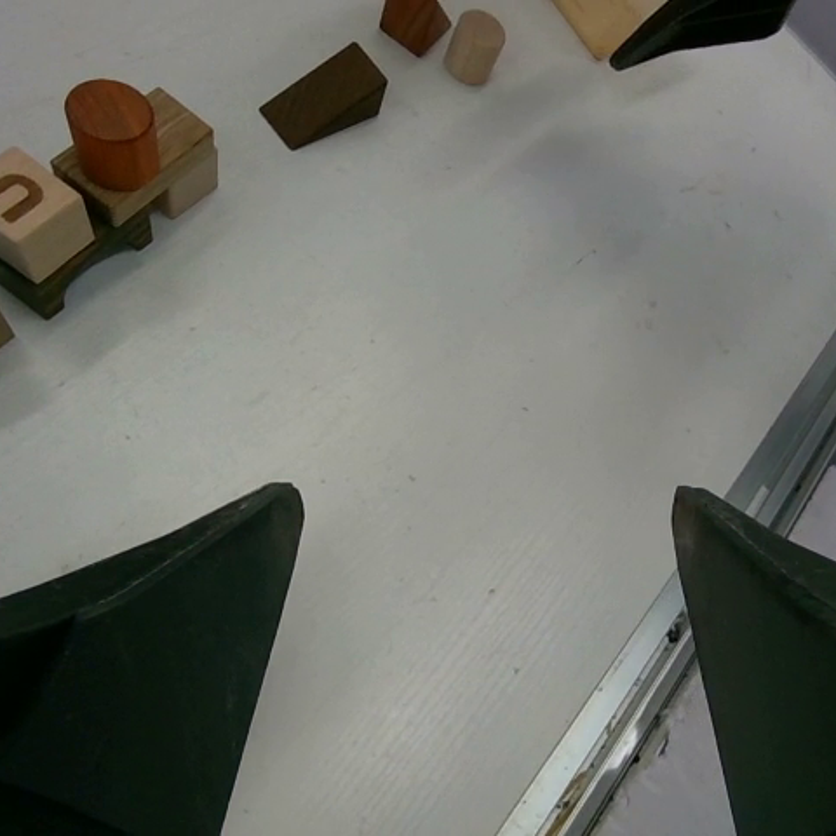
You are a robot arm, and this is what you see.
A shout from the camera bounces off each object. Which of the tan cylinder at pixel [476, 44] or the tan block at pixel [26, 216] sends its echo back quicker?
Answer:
the tan block
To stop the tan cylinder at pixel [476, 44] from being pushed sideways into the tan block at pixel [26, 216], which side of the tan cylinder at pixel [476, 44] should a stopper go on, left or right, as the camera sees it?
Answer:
left
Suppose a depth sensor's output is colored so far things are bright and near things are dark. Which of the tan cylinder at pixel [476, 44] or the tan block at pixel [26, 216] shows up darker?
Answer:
the tan block
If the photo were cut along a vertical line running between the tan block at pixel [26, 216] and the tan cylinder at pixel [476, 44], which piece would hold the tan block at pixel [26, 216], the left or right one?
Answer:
left
